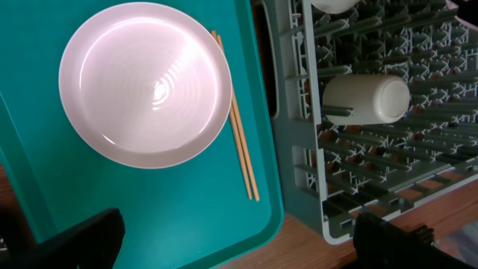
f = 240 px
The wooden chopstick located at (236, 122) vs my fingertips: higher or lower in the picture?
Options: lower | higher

higher

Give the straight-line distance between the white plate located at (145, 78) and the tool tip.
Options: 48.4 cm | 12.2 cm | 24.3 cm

24.3 cm

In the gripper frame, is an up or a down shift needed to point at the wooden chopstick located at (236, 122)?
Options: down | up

down

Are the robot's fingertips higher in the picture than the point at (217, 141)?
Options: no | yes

no

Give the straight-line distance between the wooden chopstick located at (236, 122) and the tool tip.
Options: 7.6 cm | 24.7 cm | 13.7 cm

24.7 cm

